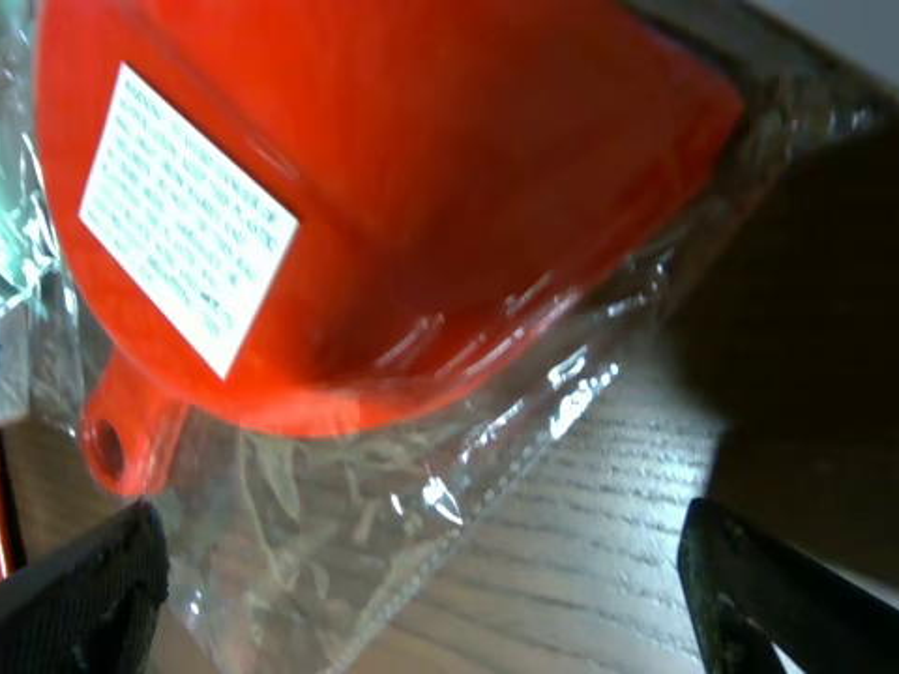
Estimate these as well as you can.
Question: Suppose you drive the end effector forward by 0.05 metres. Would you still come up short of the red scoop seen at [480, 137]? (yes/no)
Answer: No

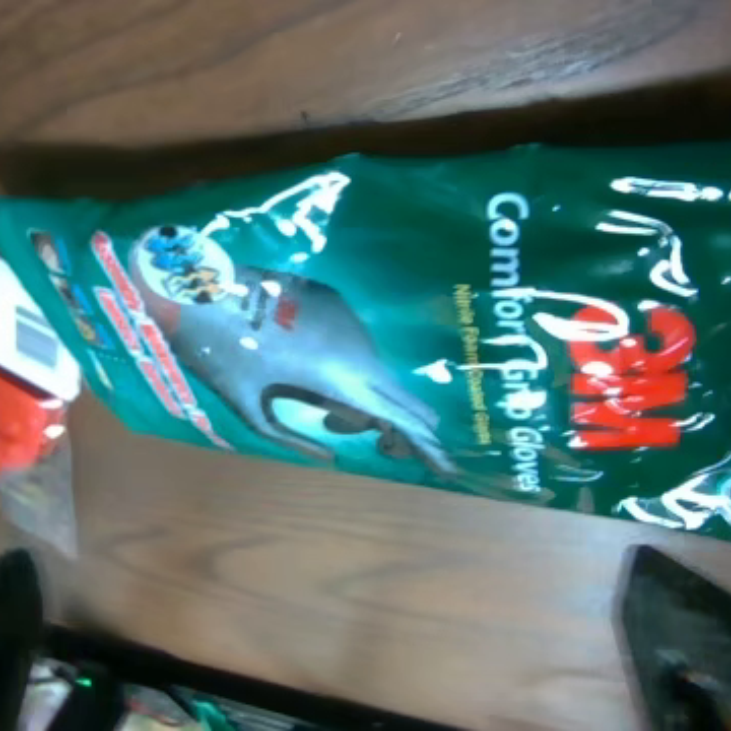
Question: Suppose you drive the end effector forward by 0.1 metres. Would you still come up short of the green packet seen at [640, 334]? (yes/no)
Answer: No

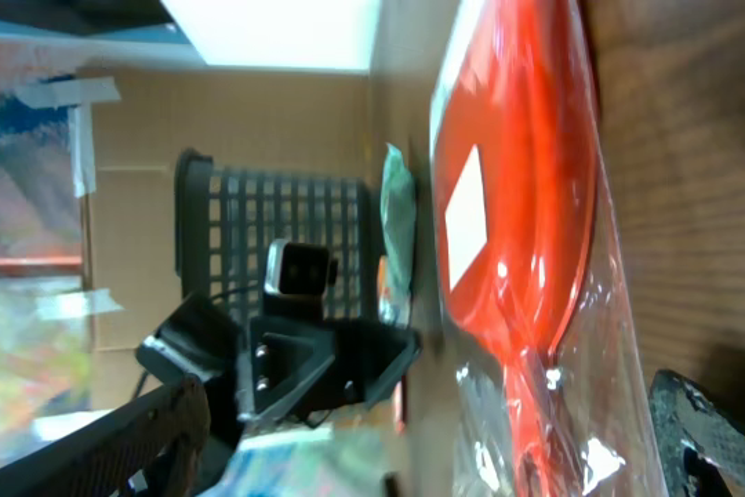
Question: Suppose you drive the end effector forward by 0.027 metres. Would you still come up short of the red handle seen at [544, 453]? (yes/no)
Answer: Yes

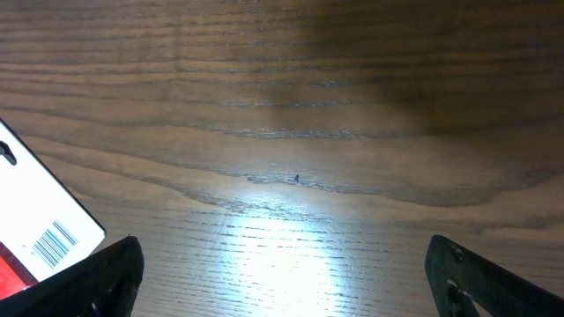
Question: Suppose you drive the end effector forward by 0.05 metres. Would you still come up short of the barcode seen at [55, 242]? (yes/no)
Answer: Yes

